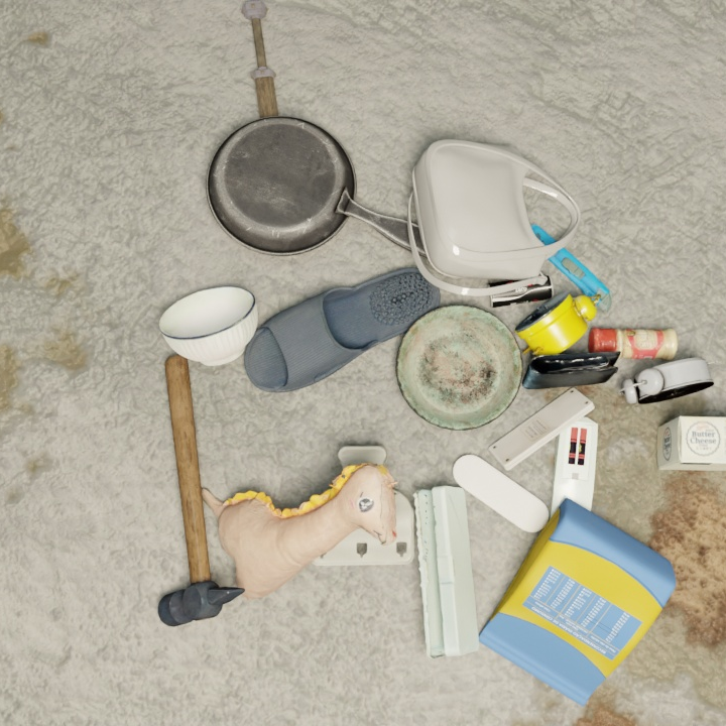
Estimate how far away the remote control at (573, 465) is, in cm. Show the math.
Opposite edges: (587, 417), (578, 504)
Actual span across the view ≈ 11.0 cm
Span in the image = √((587 - 578)² + (504 - 417)²) = 87 px
Focal length ≈ 930 px
Distance = focal length · actual span / span in the image = 930 · 11.0 / 87 = 117.6 cm
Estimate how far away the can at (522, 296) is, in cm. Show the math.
Opposite edges: (491, 297), (553, 290)
Actual span across the view ≈ 8.0 cm
Span in the image = √((553 - 491)² + (297 - 290)²) = 62 px
Distance = focal length · actual span / span in the image = 930 · 8.0 / 62 = 120.0 cm
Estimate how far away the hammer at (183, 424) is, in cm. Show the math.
Opposite edges: (184, 357), (174, 625)
Actual span across the view ≈ 32.1 cm
Span in the image = √((184 - 174)² + (625 - 357)²) = 268 px
Distance = focal length · actual span / span in the image = 930 · 32.1 / 268 = 111.4 cm
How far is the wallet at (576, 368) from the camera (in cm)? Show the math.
Opposite edges: (524, 373), (617, 367)
Actual span across the view ≈ 11.4 cm
Span in the image = √((617 - 524)² + (373 - 367)²) = 93 px
Distance = focal length · actual span / span in the image = 930 · 11.4 / 93 = 114.0 cm
